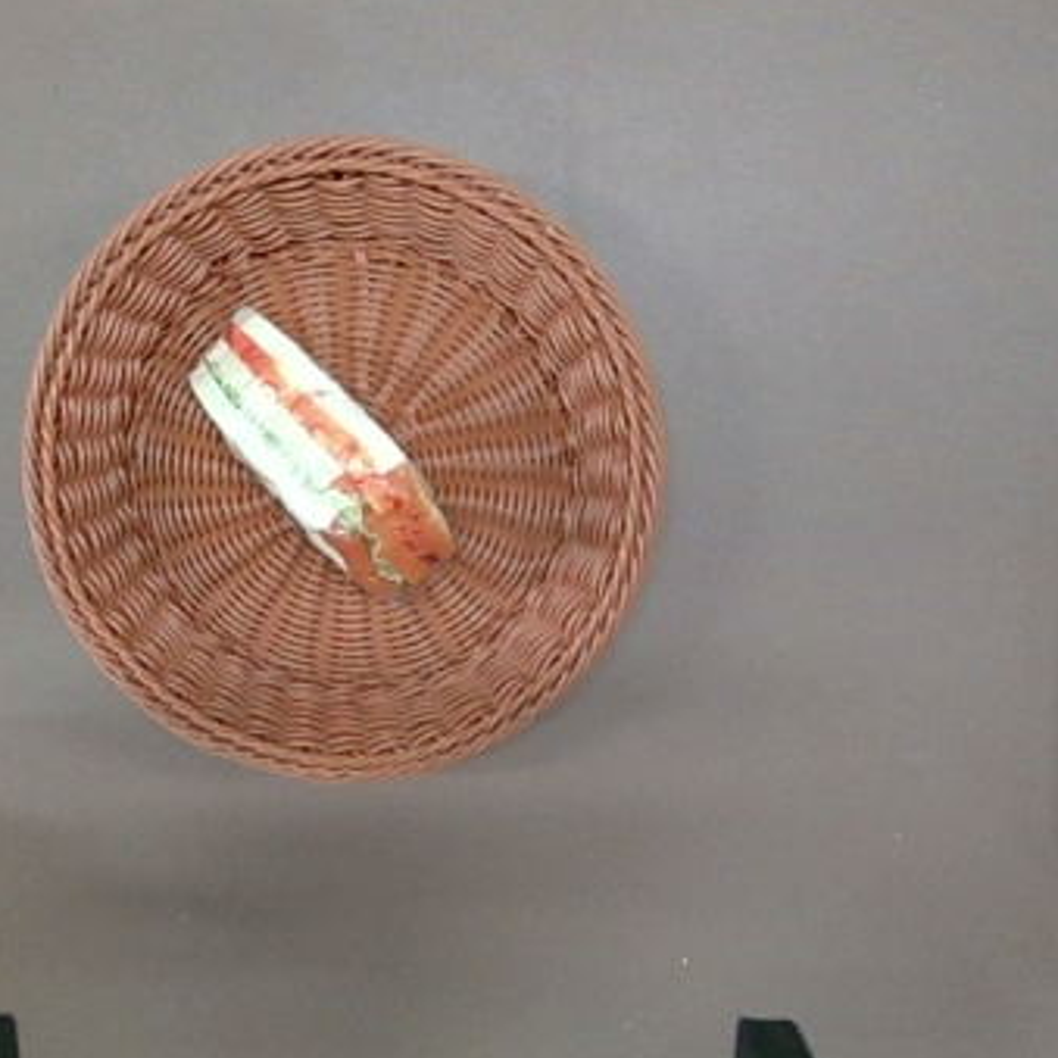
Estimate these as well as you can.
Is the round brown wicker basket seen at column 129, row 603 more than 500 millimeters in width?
No
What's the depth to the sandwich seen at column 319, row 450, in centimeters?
50.2 centimeters
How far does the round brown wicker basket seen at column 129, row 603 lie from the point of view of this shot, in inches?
23.2 inches
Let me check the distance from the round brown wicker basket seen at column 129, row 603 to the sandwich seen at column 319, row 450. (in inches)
5.8 inches
